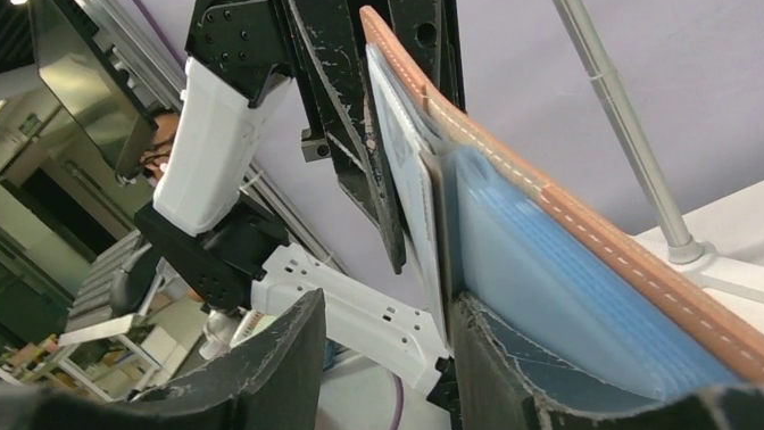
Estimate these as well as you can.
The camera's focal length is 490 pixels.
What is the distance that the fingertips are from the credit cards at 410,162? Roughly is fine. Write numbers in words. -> forty-three millimetres
